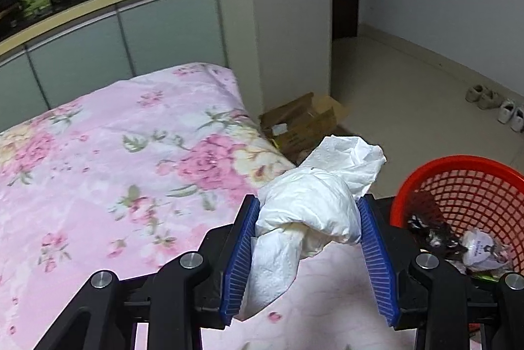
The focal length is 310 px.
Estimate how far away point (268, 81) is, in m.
1.074
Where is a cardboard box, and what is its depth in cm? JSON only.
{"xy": [310, 119], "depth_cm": 110.9}
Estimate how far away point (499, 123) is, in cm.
146.8
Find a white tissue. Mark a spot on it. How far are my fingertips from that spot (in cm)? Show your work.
Where the fingertips would meet: at (305, 209), depth ≈ 13.1 cm
White tissue: at (310, 208), depth ≈ 10.4 cm
Forward = object depth - fingertip depth = 10.4 - 13.1 = -2.7 cm
Right of the fingertips ≈ 0.2 cm
Down from the fingertips ≈ -0.7 cm
Total distance = sqrt(forward^2 + right^2 + down^2) = sqrt((-2.7)^2 + 0.2^2 + (-0.7)^2) = 2.8 cm
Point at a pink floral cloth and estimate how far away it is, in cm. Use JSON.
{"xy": [120, 179], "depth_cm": 28.3}
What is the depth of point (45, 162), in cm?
29.9
